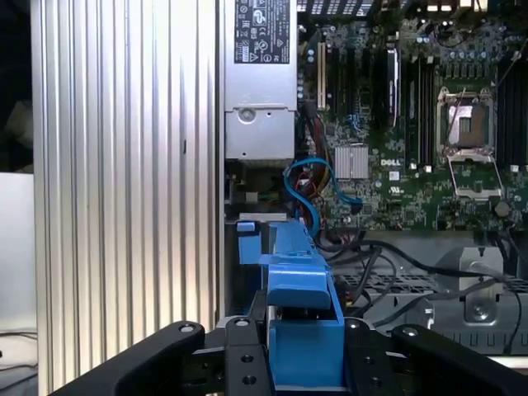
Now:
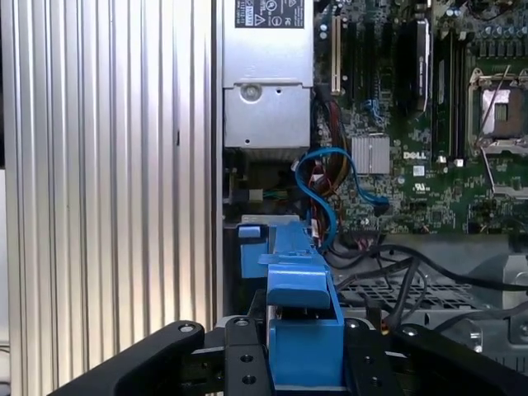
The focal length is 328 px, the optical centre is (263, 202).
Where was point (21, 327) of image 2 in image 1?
[47, 313]
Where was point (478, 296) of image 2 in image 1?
[442, 283]
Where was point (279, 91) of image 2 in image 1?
[269, 113]
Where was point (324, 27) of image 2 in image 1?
[311, 52]
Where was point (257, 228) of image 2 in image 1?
[252, 224]
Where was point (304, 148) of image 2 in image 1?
[290, 159]
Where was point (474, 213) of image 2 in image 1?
[443, 212]
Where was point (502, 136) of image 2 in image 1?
[466, 146]
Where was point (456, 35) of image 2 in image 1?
[425, 59]
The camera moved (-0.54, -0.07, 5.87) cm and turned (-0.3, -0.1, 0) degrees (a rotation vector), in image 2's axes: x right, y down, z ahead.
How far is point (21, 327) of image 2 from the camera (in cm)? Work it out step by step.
In image 1: (47, 313)
Lens distortion: small
Without the rotation = (47, 313) rotated by (0.3, 0.1, 0) degrees = (48, 311)
Shift in x = 48 - 21 = 27 px
Pixels from centre = 48 - 263 = -215 px
Depth = (focal length · move right - pixels from centre · move ahead) / shift = (328 · (-0.54) - (-215) · 5.87) / 27 = (-177.12 - (-1262.05)) / 27 = 1084.93 / 27 = 40.2 cm
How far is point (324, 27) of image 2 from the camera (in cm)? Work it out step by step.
In image 1: (311, 52)
Lens distortion: small
Without the rotation = (311, 52) rotated by (0.3, 0.1, 0) degrees = (312, 50)
Shift in y = 50 - 27 = 23 px
Pixels from centre = 50 - 202 = -152 px
Depth = (focal length · move down - pixels from centre · move ahead) / shift = (328 · (-0.07) - (-152) · 5.87) / 23 = (-22.96 - (-892.24)) / 23 = 869.28 / 23 = 37.8 cm
